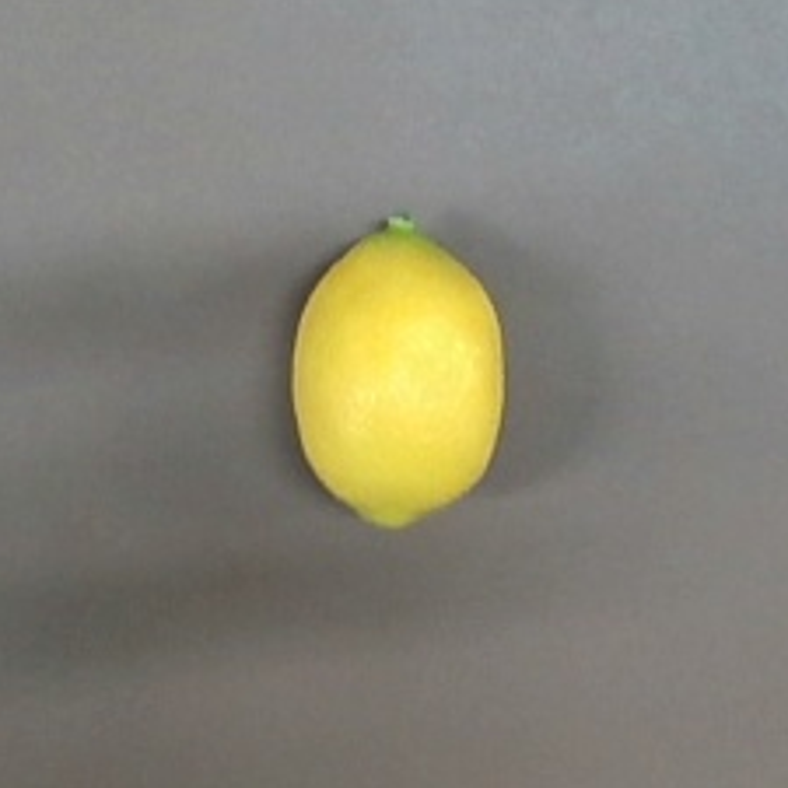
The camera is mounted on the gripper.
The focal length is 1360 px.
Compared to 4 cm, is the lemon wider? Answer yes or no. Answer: Yes
